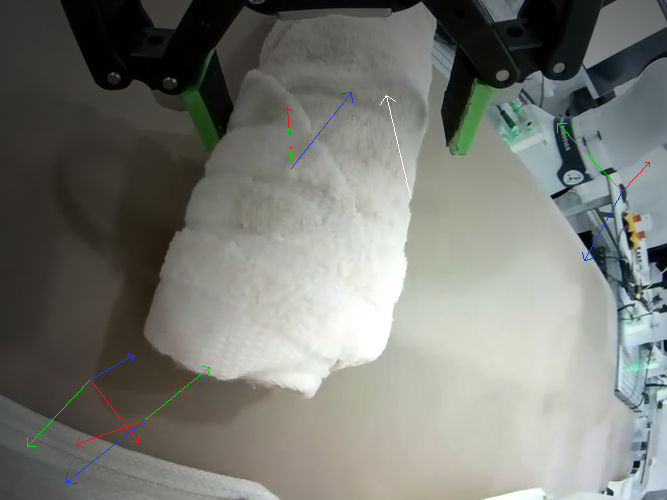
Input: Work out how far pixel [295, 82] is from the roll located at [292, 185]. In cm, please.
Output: The distance separating pixel [295, 82] and the roll located at [292, 185] is roughly 4.1 cm.
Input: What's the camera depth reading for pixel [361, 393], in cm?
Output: Pixel [361, 393] appears at a camera distance of 18.0 cm.
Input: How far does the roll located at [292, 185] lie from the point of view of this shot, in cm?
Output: From where the picture was taken, the roll located at [292, 185] is about 10.2 cm away.
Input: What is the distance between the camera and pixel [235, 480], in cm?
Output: The z-distance from the camera to pixel [235, 480] is 13.0 cm.
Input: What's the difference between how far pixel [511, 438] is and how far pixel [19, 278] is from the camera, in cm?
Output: With pixel [19, 278] set to zero depth, pixel [511, 438] sits at 15.5 cm.
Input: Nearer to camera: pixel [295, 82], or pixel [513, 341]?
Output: Comparing pixel [295, 82] and pixel [513, 341], the smaller distance from the camera belongs to pixel [295, 82].
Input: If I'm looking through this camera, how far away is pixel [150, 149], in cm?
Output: Pixel [150, 149] lies at roughly 14.1 cm from the camera.
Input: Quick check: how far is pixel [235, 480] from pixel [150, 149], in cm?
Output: Between pixel [235, 480] and pixel [150, 149], the distance is 14.1 cm.
